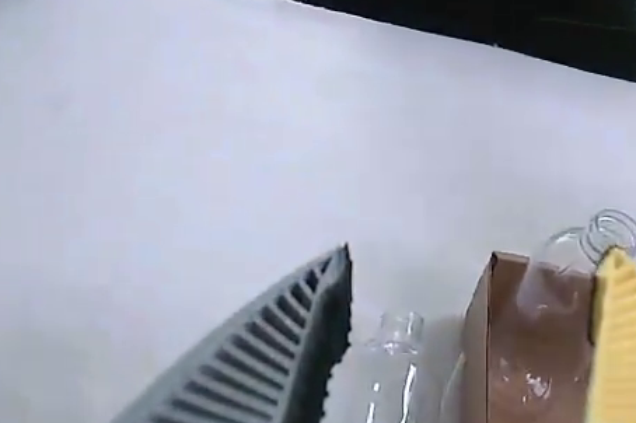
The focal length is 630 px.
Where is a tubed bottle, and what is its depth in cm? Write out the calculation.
Location: (388, 397)
Edge pixels: (344, 386), (430, 390)
Apparent size = sqrt((430 - 344)^2 + (390 - 386)^2) = 86 px
Physical size ≈ 3.7 cm
Distance from the camera = focal length * physical size / apparent size = 630 * 3.7 / 86 = 27.1 cm
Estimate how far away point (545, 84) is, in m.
0.449
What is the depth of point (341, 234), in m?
0.320
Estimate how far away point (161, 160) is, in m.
0.340
